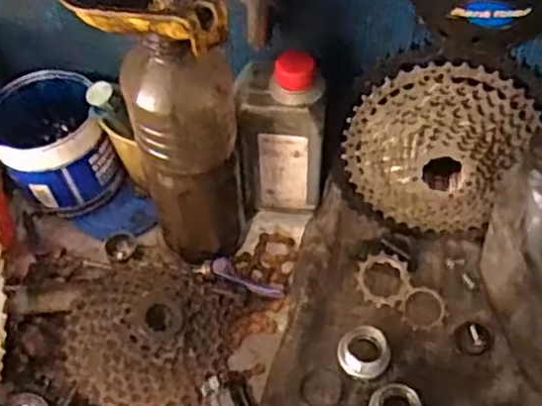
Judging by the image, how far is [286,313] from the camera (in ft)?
1.99

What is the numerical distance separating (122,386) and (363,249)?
9.72 inches

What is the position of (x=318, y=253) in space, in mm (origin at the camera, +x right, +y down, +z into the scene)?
(43, 45, 633)

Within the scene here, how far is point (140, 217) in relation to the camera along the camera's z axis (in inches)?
25.94

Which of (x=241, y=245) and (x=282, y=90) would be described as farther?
(x=241, y=245)

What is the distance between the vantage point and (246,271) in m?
0.63

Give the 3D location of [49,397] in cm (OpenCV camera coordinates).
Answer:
(-18.1, 15.9, 57.4)

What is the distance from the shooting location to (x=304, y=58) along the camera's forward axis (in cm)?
52.8

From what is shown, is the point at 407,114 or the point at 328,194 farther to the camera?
the point at 328,194

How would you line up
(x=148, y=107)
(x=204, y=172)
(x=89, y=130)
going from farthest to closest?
(x=89, y=130) → (x=204, y=172) → (x=148, y=107)

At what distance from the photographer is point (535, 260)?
18.82 inches

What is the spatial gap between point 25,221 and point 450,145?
0.40 metres

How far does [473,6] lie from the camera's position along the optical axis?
45.5cm

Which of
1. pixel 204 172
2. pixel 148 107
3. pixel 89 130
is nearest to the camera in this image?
pixel 148 107

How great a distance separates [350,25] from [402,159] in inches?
4.60

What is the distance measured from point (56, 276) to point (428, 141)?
13.34 inches

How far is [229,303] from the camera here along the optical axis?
607 mm

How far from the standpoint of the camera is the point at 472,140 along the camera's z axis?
549mm

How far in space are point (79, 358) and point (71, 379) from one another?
1.8 centimetres

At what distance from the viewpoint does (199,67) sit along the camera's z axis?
0.45 metres

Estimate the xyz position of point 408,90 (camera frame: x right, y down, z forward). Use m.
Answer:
(0.109, -0.089, 0.550)

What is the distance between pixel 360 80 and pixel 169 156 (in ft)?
0.56

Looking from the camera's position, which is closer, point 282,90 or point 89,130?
point 282,90
